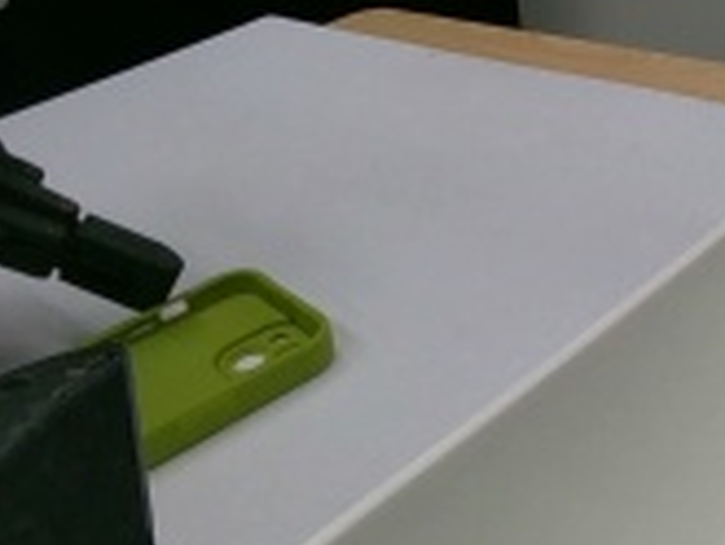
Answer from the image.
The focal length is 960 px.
**What's the distance from my viewpoint to the surface at [525, 520] (inches)? Roughly is fine.**
About 7 inches.

**How far off is the surface at [155, 446] from whoever took this picture (inches)? Roughly is fine.**
About 13 inches.

**The surface at [692, 50] — depth (inches)? Roughly is fine.**
About 66 inches.

**Is the surface at [287, 59] nearer to the point the photo was taken from than the surface at [72, 68]?**
Yes.

**For this image, determine the depth of the surface at [28, 336]. Answer in inches. Roughly is fine.**
About 16 inches.

**What depth does the camera see the surface at [340, 204] at (inches)? Roughly is fine.**
About 18 inches.

